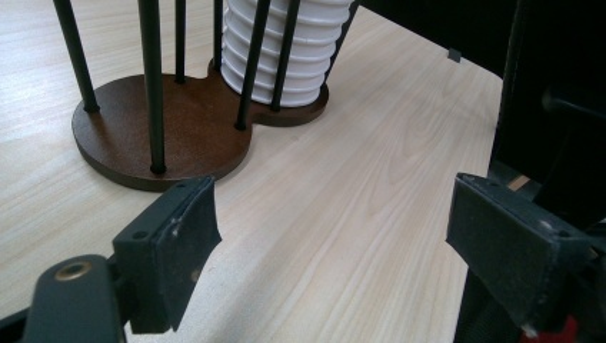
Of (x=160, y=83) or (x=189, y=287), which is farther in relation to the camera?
(x=160, y=83)

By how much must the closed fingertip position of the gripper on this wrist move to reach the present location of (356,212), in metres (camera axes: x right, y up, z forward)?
(0.027, -0.020, 0.098)

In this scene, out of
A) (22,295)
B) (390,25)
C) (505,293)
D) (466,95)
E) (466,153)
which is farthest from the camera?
(390,25)

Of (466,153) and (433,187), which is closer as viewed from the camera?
(433,187)

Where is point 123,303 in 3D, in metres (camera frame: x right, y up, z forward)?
(-0.037, -0.027, 0.064)

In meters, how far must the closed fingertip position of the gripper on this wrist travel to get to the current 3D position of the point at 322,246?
0.081

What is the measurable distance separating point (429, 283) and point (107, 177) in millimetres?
198

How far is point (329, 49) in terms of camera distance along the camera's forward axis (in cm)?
23.2

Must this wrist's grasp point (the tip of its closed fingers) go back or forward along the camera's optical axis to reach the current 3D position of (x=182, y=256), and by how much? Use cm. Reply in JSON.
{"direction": "back", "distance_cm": 3.7}

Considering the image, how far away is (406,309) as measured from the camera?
0.568ft

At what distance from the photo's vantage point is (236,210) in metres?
0.185

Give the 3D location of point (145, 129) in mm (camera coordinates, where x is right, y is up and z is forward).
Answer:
(-98, 26, 192)

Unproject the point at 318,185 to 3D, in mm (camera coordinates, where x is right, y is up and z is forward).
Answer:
(10, -9, 218)

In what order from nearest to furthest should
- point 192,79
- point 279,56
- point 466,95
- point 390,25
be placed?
point 279,56
point 192,79
point 466,95
point 390,25

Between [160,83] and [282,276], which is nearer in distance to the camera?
[160,83]

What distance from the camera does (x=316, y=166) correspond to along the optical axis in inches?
9.07

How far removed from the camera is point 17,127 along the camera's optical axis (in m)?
0.180

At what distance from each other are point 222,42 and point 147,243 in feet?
0.711

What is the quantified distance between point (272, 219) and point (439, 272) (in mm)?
112

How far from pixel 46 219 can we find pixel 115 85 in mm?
103

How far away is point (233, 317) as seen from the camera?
145 millimetres

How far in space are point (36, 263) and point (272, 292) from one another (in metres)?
0.107

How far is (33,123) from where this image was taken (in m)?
0.184

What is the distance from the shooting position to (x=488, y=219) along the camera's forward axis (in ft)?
0.259

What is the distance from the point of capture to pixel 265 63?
8.67 inches

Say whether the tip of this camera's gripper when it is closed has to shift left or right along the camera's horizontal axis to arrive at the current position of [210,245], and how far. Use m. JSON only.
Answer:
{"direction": "left", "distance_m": 0.039}

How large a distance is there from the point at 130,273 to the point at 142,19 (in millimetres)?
89
